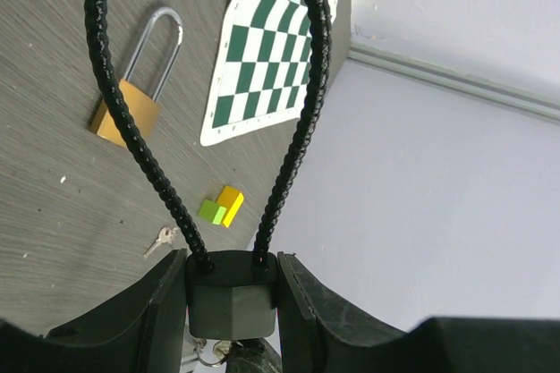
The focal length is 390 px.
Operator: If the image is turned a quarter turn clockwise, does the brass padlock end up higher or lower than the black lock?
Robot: higher
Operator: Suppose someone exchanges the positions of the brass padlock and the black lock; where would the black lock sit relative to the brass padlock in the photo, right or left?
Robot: left
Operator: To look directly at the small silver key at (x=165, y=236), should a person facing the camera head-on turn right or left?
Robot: right
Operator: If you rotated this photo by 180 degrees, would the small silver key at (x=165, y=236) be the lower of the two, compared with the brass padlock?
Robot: no
